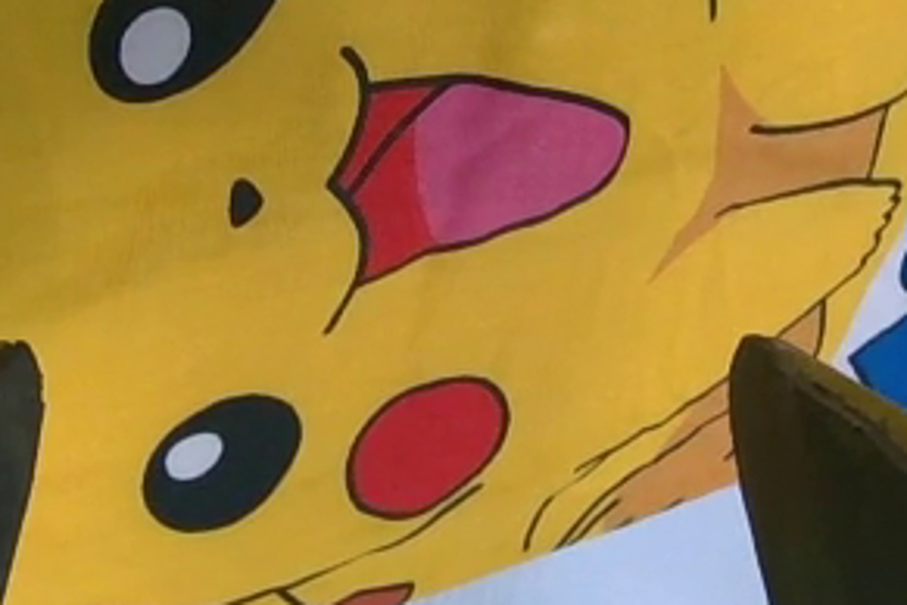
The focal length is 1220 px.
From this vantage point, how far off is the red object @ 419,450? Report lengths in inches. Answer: 9.2
